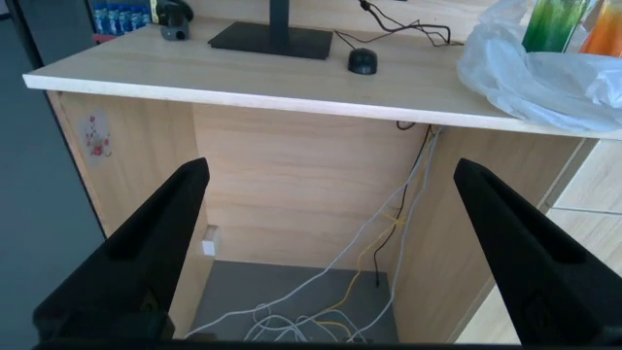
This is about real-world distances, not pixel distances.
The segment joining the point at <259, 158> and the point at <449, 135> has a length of 54.4 cm.
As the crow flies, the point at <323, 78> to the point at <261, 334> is 91.2 cm.
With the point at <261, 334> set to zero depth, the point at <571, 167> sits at -58.7 cm.
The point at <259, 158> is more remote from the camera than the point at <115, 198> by 39.9 cm.
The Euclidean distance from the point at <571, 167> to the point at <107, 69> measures 69.4 cm.
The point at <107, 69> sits 44.0 cm from the camera.
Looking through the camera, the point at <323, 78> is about 46.3 cm away.
